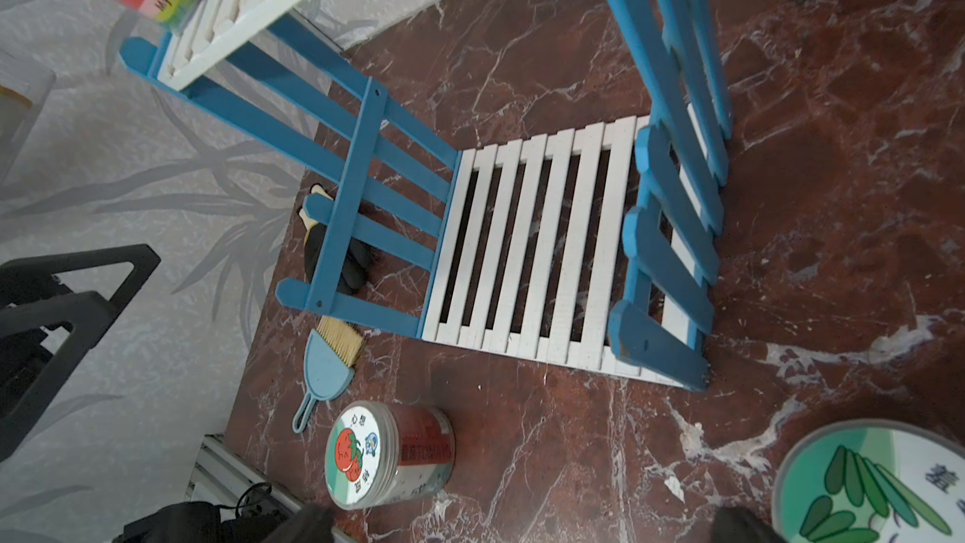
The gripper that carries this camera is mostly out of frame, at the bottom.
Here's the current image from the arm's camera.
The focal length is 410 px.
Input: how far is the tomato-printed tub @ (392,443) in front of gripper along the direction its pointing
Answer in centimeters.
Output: 18.8 cm
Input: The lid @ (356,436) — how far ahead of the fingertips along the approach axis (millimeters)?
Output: 203 mm
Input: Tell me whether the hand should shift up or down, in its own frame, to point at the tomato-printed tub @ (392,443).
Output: down
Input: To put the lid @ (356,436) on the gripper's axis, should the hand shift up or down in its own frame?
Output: down
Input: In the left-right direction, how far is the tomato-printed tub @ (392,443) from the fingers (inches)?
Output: left: 4.4 in
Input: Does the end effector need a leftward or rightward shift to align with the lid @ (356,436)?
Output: left
